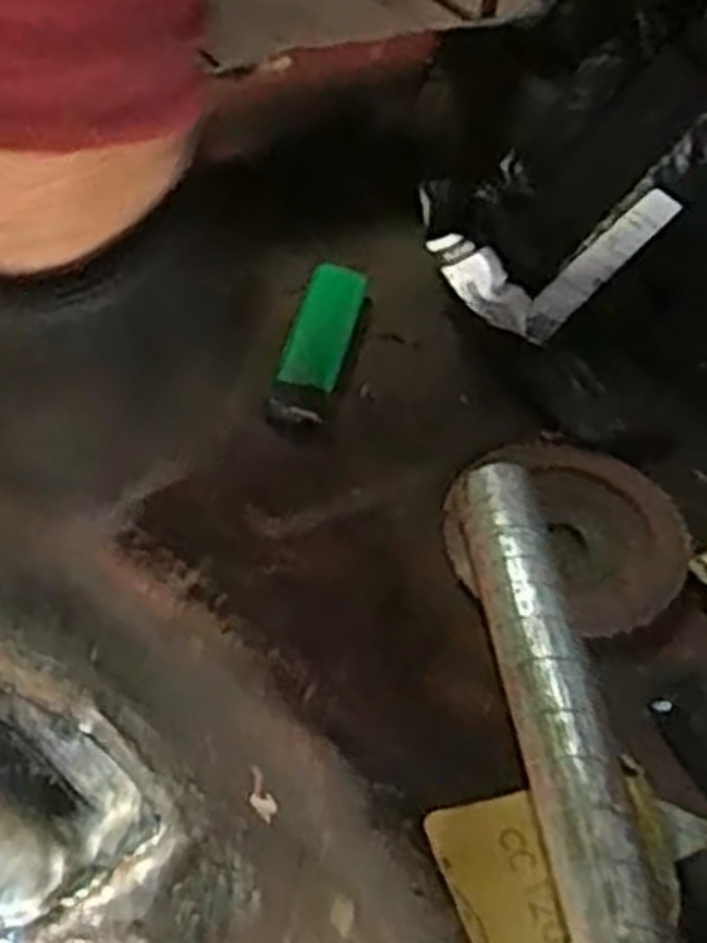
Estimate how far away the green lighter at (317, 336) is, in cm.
44.4
